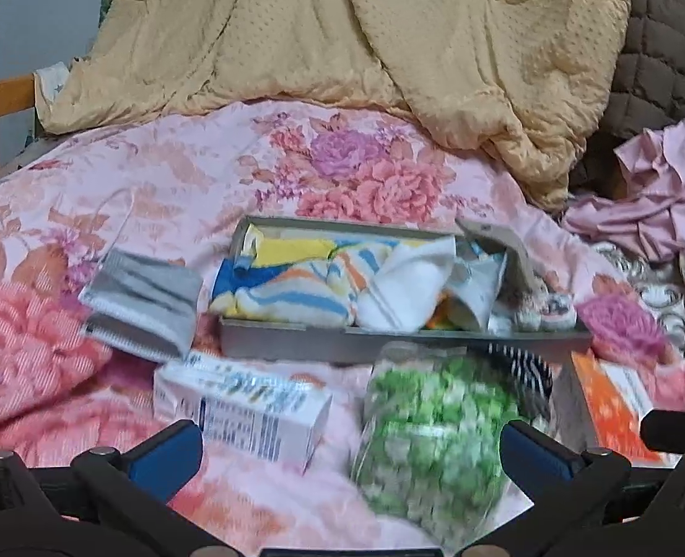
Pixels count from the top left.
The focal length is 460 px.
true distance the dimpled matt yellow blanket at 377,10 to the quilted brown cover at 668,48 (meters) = 0.608
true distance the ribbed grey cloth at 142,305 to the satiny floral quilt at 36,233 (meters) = 0.128
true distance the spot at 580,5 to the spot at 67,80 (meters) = 0.959
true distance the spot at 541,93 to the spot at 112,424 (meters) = 0.876
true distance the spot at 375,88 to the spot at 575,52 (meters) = 0.400
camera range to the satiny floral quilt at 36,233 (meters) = 0.320
